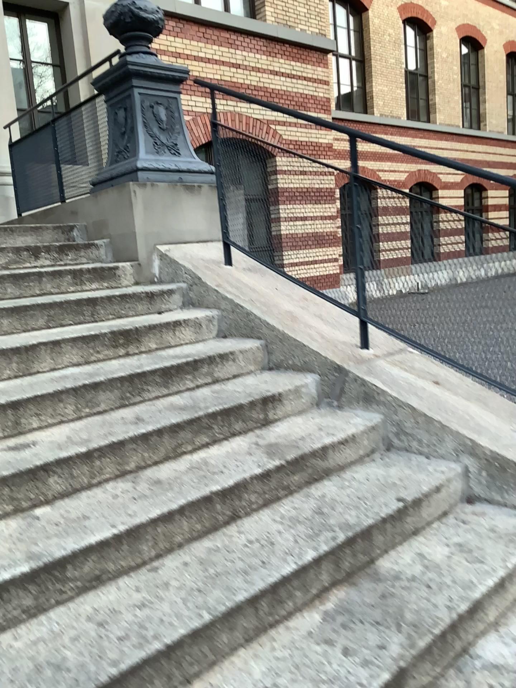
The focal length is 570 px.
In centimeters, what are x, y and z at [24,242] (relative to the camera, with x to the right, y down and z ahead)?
(-140, -57, 342)

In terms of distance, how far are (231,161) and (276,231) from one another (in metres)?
0.53

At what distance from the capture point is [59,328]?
8.61ft

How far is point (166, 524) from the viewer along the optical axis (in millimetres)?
1679

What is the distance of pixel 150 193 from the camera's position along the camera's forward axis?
3432 mm

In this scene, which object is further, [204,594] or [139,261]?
[139,261]

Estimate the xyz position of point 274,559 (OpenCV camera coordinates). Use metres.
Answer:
(0.05, 0.63, 1.62)

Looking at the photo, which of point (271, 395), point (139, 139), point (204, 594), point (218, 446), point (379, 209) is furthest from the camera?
point (139, 139)

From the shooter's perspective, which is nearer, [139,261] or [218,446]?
[218,446]

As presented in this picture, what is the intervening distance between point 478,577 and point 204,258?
7.38ft

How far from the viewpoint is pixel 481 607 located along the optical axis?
1.65 meters

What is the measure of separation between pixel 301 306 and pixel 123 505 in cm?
159

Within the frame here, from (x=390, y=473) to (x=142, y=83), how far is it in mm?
2793

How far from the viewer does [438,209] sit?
237 centimetres

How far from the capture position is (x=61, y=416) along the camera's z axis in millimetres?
2092

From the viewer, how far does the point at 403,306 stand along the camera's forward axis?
255 cm

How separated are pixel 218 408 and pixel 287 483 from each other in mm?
398

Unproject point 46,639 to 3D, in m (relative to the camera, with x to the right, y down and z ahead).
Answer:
(-0.49, 0.70, 1.32)

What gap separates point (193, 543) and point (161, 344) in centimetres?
119

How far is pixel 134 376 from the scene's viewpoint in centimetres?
243

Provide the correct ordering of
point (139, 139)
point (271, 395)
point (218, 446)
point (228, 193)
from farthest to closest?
point (139, 139) > point (228, 193) > point (271, 395) > point (218, 446)

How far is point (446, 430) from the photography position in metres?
2.22

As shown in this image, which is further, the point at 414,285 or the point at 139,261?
the point at 139,261
